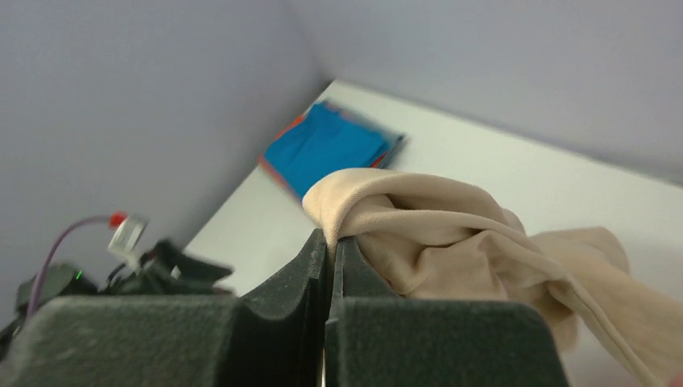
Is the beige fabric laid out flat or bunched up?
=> Bunched up and wrinkled
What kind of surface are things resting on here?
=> They are on a plain white surface beside a pale grey wall.
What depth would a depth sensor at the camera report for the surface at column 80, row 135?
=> 66.4 centimeters.
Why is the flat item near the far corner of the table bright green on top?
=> It's blue on top, not green.
